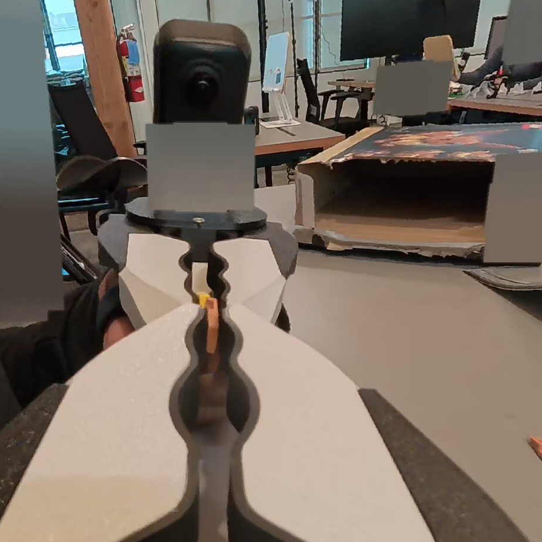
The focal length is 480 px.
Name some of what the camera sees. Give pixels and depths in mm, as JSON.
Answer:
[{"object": "orange-brown plate", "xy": [211, 330], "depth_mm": 124}, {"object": "open cardboard box", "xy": [403, 201], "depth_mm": 696}]

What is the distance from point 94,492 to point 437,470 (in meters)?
0.055

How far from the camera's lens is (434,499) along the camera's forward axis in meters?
0.072

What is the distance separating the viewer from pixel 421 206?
67.0 cm

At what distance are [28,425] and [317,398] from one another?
54 mm

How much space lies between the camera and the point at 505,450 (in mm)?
251

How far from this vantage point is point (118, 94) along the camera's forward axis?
287.6 centimetres

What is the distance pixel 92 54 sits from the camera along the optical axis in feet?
9.131

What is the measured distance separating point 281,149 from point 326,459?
76.59 inches

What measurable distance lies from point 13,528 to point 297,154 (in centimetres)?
208.7

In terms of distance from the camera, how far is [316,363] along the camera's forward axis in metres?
0.103

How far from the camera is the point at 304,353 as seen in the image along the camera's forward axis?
0.348ft

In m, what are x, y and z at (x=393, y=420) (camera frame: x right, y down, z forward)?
(0.023, 0.028, 0.088)

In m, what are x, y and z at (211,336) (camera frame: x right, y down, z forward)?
(-0.016, 0.018, 0.124)

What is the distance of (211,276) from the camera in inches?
8.15
